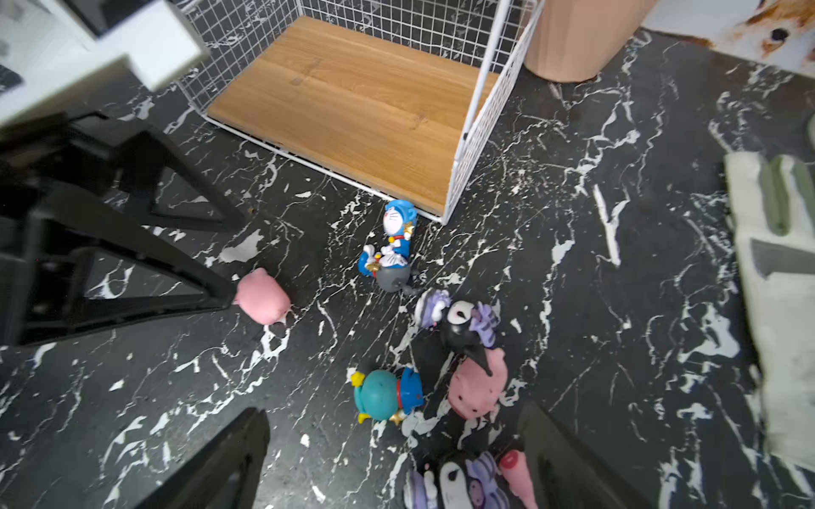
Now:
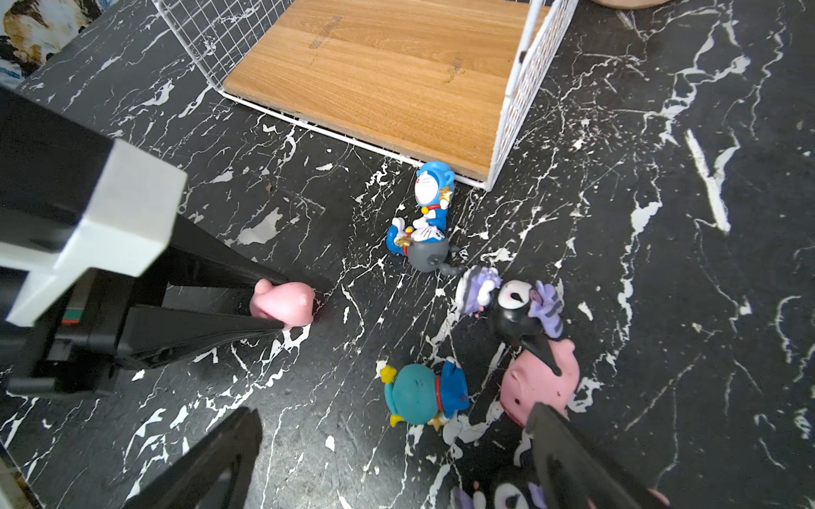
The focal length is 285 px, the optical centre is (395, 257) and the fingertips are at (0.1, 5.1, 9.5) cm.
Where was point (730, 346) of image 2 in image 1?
[616, 353]
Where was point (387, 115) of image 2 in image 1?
[360, 152]
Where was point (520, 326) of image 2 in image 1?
[464, 338]
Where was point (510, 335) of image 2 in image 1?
[456, 345]
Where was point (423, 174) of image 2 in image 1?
[391, 209]
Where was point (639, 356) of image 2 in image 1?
[553, 361]
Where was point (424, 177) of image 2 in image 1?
[391, 211]
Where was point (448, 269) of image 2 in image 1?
[410, 290]
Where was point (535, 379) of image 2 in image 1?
[474, 380]
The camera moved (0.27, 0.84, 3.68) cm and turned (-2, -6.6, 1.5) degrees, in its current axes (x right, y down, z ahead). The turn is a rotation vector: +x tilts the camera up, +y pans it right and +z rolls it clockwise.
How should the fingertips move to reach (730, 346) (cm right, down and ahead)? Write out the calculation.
In image 1: (616, 353)
Lens distortion: small
Without the rotation = (616, 353) rotated by (2, 6.6, -1.5) degrees = (674, 345)
Parallax in x = 674 − 730 = -56 px
Pixels from centre = 674 − 395 = 279 px
Depth = (focal length × move right − pixels from centre × move ahead) ÷ parallax = (285 × 0.27 − 279 × 3.68) ÷ (-56) = (76.95 − 1026.72) ÷ (-56) = -949.77 ÷ (-56) = 17.0 cm
Right of the camera ≈ 20.0 cm
Down from the camera ≈ 4.9 cm
Offset = (right, down, depth) − fingertips = (20.0, 4.9, 17.0) − (0.1, 5.1, 9.5) = (19.9, -0.2, 7.5) cm
Between the fingers? no
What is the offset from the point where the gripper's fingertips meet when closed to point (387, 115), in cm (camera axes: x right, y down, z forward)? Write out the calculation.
In image 1: (360, 152)
Lens distortion: small
Without the rotation = (360, 152) rotated by (2, 6.6, -1.5) degrees = (390, 142)
Parallax in y = 142 − 115 = 27 px
Pixels from centre = 142 − 257 = -115 px
Depth = (focal length × move down − pixels from centre × move ahead) ÷ parallax = (285 × 0.84 − (-115) × 3.68) ÷ 27 = (239.4 − (-423.2)) ÷ 27 = 662.6 ÷ 27 = 24.5 cm
Right of the camera ≈ -0.7 cm
Down from the camera ≈ -11.4 cm
Offset = (right, down, depth) − fingertips = (-0.7, -11.4, 24.5) − (0.1, 5.1, 9.5) = (-0.8, -16.5, 15.0) cm
Between the fingers? no
